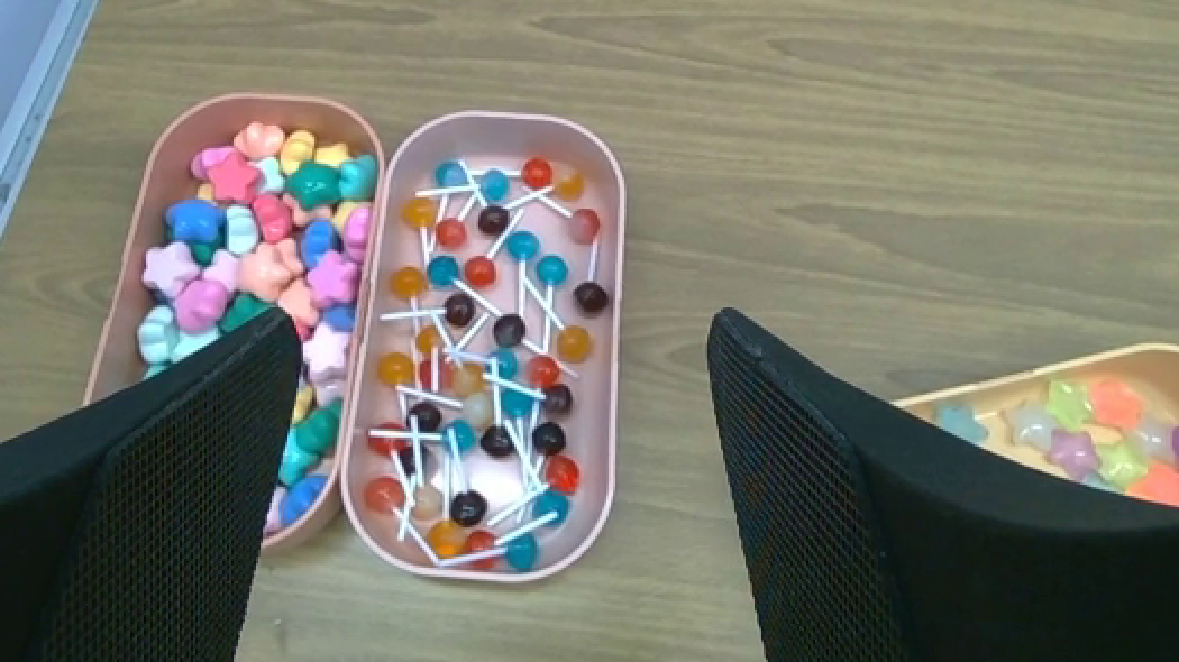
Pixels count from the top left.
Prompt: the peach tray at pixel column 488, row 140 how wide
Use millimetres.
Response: About 105 millimetres across.

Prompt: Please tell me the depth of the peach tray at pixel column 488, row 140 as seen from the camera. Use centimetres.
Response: It's roughly 39.9 centimetres from the lens.

